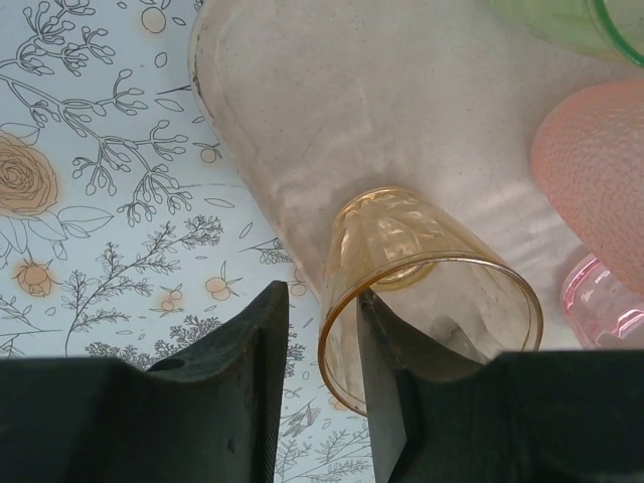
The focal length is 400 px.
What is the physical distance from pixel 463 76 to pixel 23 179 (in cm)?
19.8

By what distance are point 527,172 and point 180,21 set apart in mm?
163

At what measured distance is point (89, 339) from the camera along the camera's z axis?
0.223 m

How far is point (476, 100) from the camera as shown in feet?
0.545

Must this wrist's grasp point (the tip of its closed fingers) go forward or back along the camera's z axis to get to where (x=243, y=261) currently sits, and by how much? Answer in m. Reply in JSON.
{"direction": "forward", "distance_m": 0.053}

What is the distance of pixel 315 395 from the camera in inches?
9.99

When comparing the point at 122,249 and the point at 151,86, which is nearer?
the point at 151,86

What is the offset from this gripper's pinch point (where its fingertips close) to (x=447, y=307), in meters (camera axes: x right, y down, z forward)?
(0.048, 0.006, 0.001)

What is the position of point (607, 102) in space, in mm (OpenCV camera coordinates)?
(102, -50, 138)

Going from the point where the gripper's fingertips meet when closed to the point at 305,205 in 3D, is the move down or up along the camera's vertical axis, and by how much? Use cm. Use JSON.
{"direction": "up", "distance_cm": 3.6}

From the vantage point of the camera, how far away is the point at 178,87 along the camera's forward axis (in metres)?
0.161

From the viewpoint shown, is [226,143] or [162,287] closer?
[226,143]

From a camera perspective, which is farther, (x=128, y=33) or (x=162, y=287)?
(x=162, y=287)

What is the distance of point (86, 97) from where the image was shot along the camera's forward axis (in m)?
0.162

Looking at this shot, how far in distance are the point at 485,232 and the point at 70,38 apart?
0.657 feet

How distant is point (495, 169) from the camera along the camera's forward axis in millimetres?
182

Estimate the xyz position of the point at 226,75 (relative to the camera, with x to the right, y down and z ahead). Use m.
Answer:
(-0.037, -0.067, 0.158)

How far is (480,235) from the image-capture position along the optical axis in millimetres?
198

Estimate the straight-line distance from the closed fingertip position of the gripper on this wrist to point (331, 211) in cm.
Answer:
5.2

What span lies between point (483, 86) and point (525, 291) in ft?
0.294

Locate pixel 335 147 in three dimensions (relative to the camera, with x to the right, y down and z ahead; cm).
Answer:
(0.8, -4.2, 17.4)

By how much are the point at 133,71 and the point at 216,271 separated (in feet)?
0.324

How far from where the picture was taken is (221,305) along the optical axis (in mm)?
216

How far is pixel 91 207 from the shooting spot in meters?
0.185

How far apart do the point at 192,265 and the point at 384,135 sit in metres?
0.115
